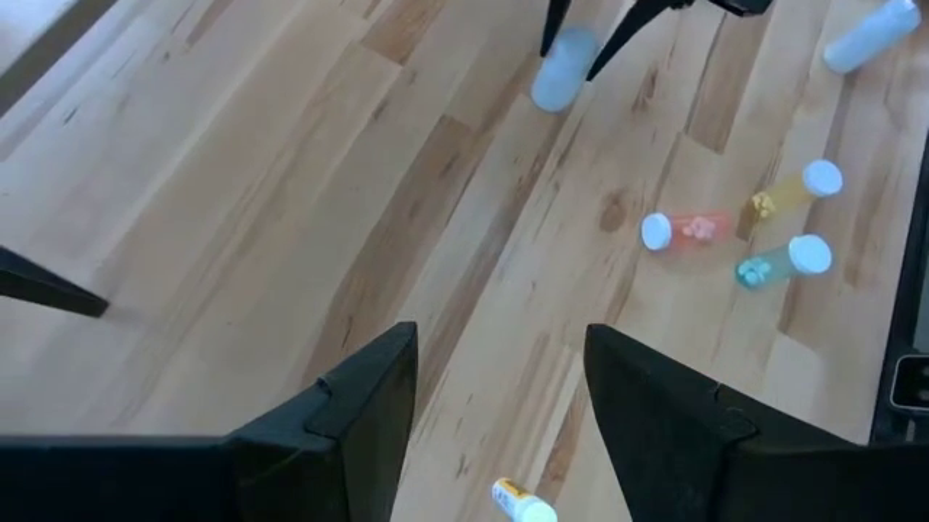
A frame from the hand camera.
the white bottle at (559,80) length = 6.6 cm.
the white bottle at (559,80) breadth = 3.3 cm.
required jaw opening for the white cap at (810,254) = 2.7 cm.
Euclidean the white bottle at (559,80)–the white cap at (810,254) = 21.0 cm.
